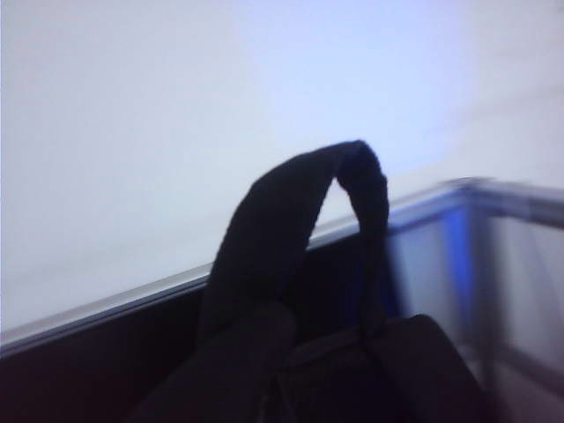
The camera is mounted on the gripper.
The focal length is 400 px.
Looking through the camera, point (40,352) is about 16.5 in away.
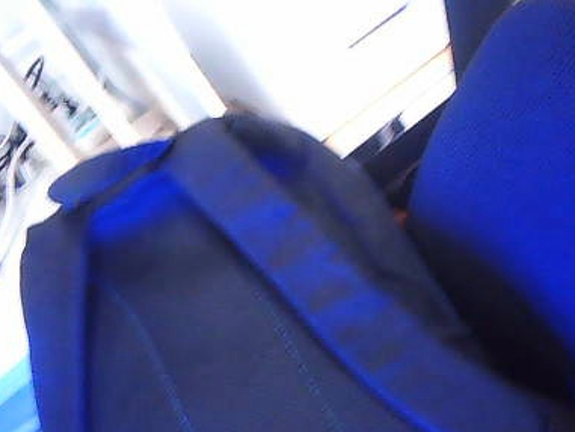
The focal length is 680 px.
Looking through the camera, point (20,148) is about 40.1 in away.
